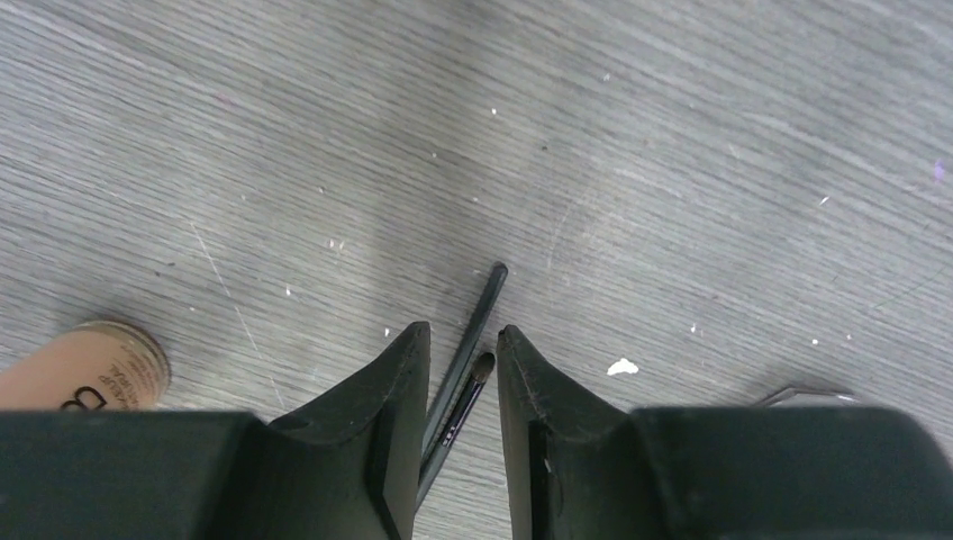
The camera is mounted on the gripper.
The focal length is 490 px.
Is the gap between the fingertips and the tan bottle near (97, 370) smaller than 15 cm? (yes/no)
yes
